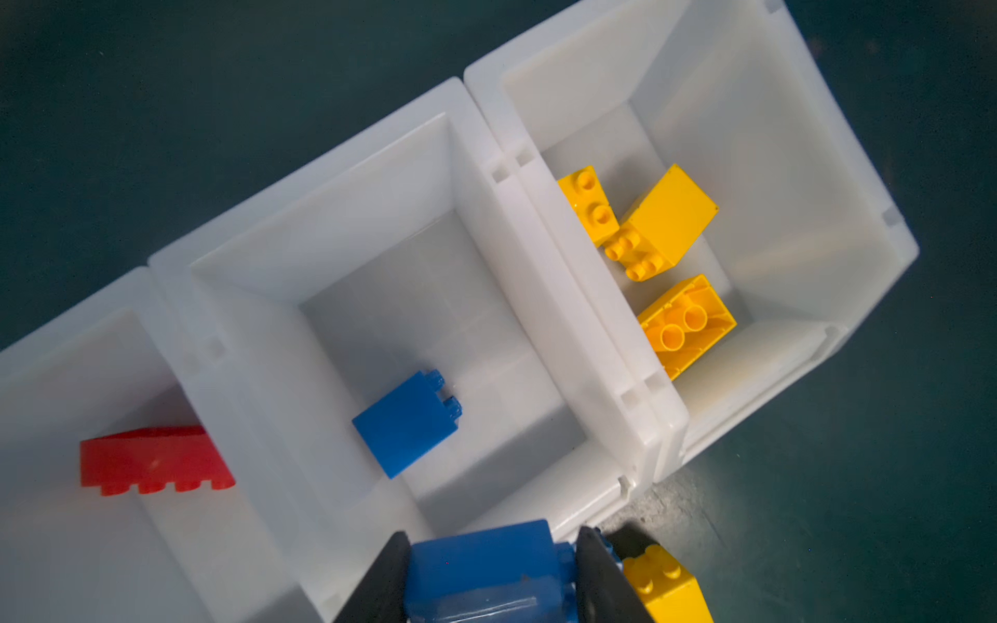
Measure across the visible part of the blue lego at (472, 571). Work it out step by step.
True size ≈ 3.8 cm
Endpoints: (407, 571), (576, 571)
Apparent size = 576 − 407 = 169 px
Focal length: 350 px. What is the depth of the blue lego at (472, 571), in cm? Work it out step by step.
Distance = focal length × true size ÷ apparent size = 350 × 3.8 ÷ 169 = 7.9 cm
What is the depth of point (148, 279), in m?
0.12
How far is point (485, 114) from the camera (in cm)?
12.6
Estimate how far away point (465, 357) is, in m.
0.20
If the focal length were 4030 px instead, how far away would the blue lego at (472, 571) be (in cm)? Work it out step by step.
Distance = focal length × true size ÷ apparent size = 4030 × 3.8 ÷ 169 = 90.6 cm
